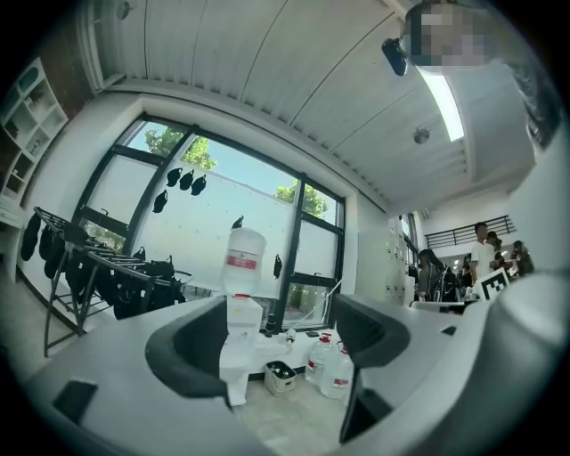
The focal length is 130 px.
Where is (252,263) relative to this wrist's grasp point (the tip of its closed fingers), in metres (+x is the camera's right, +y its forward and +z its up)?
(-0.216, 0.747, -0.179)

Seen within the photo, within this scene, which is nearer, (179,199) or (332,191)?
(179,199)

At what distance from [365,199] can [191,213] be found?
2820 millimetres

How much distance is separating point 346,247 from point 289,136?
186.7 centimetres

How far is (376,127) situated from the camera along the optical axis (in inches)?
52.75

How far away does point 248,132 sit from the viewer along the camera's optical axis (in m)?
1.520

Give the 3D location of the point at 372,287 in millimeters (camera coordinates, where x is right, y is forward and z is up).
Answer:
(1174, 1520, -790)

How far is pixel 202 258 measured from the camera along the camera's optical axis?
1250 mm

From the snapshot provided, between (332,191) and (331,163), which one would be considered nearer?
(331,163)

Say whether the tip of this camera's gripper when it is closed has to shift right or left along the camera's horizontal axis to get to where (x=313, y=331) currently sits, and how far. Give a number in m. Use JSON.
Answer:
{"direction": "right", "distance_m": 0.390}

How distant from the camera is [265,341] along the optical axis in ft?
3.588

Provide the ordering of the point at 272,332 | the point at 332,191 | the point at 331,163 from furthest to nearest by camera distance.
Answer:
the point at 332,191 > the point at 331,163 > the point at 272,332

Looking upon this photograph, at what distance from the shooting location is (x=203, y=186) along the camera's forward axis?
1403 millimetres

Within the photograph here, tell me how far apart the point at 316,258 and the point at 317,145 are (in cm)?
169.8

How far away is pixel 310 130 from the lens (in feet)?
5.467

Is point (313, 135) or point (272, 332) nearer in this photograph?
point (272, 332)

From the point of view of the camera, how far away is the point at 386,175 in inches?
80.02

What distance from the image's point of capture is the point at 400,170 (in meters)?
1.813

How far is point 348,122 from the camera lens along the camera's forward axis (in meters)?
1.408

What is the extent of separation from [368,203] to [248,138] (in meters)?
2.395

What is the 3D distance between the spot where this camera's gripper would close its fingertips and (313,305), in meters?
1.961

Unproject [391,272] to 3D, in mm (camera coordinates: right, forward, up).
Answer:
(1453, 1499, -613)

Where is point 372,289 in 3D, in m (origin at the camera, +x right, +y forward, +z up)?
(1.170, 1.508, -0.823)

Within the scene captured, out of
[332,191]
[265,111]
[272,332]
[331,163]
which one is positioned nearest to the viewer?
[272,332]

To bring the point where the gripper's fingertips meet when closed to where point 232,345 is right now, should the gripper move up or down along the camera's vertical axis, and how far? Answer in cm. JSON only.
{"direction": "down", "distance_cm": 69.1}

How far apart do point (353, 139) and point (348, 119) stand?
320 mm

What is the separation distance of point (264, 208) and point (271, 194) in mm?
243
